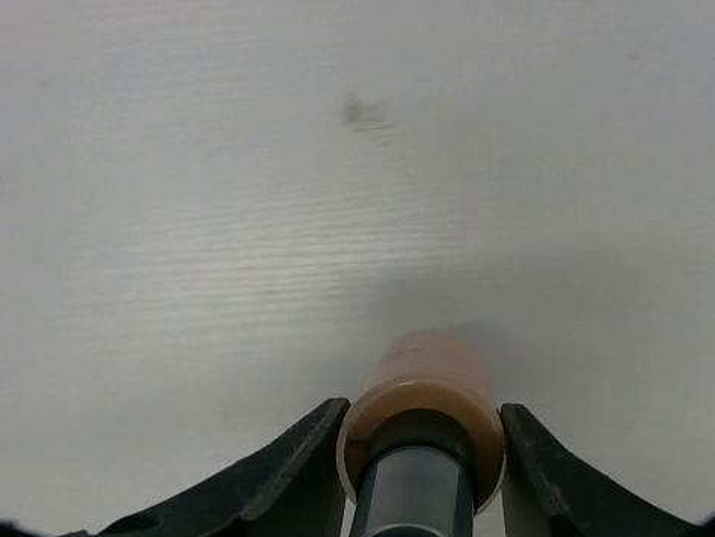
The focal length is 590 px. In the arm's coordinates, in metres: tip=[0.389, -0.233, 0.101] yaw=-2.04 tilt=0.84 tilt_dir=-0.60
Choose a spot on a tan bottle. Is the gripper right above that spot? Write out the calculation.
Tan bottle: at (421, 371)
Where the gripper would land: (425, 415)
Gap right in the image: about -0.004 m
Gap up in the image: about 0.014 m
Image right, in the arm's axes = (cos(yaw), sin(yaw)) = (cos(-2.04), sin(-2.04)) = (-0.452, -0.892)
Image up, in the arm's axes = (-sin(yaw), cos(yaw)) = (0.892, -0.452)
Move = gap right * image right + gap up * image up = -0.004 * (-0.452, -0.892) + 0.014 * (0.892, -0.452) = (0.014, -0.003) m
Goal = tip + move = (0.389, -0.233) + (0.014, -0.003) = (0.403, -0.236) m
Distance to move = sqrt(0.014^2 + (-0.003)^2) = 0.014 m
Lined up (within 0.02 m)? 0.014 < 0.02, so yes
